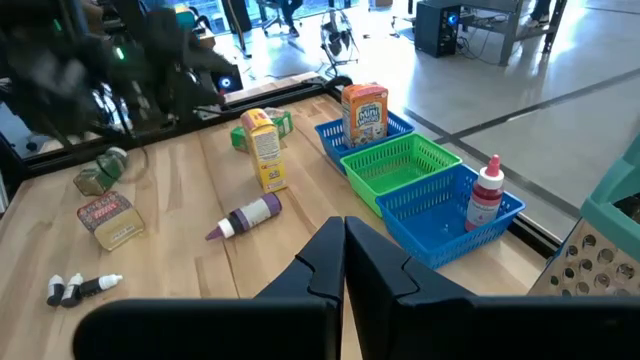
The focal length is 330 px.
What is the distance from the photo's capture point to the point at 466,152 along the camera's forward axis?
2020 millimetres

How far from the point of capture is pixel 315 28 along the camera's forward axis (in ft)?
13.551

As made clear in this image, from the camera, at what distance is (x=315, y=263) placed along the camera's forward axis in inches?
2.84

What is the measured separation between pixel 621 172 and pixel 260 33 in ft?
15.295

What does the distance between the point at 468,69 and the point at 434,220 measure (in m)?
3.094

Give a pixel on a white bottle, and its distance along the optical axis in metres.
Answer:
(93, 286), 0.421 metres

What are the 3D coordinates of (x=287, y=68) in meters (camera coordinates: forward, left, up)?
(3.300, 0.318, 1.125)

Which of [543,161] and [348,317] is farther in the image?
[543,161]

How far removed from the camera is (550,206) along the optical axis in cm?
158.5

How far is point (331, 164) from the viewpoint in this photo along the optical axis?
0.609 m

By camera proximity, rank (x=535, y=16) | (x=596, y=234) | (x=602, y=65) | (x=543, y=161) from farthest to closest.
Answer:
(x=535, y=16)
(x=602, y=65)
(x=543, y=161)
(x=596, y=234)

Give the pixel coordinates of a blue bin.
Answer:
(439,225)

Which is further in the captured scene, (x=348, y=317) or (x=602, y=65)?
(x=602, y=65)

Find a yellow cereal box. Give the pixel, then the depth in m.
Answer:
[266, 150], 0.511 m

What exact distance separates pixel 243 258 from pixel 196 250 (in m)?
0.077

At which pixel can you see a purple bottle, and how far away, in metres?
[248, 216], 0.478 metres

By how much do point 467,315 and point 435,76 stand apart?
332.6cm

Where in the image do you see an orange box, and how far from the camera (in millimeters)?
(365, 113), 571 millimeters

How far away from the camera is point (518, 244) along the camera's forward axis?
41.7 centimetres

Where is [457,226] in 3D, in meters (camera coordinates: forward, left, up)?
(0.451, -0.193, -0.065)

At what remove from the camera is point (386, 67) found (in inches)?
131.35

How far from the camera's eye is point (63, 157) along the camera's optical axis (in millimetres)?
715
